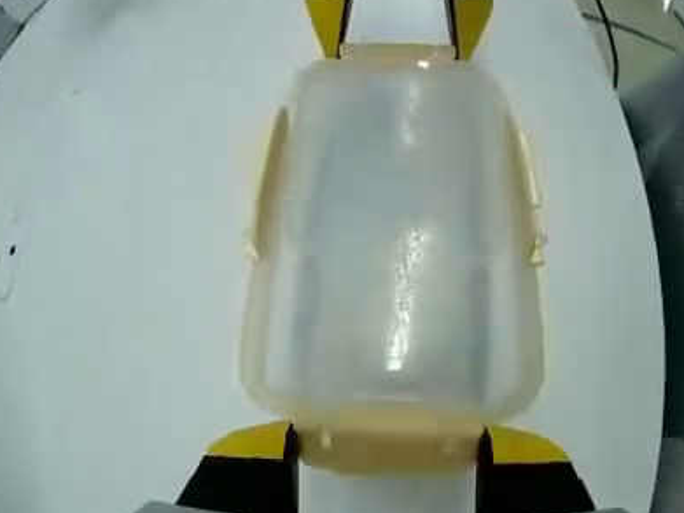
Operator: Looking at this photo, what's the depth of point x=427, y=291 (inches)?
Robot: Approx. 7.1 in
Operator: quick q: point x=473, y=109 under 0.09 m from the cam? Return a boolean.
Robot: False
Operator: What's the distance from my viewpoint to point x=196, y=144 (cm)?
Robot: Approx. 27.9 cm
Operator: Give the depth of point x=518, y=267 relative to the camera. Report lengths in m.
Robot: Approx. 0.184 m
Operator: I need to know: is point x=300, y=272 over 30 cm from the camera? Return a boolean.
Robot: False
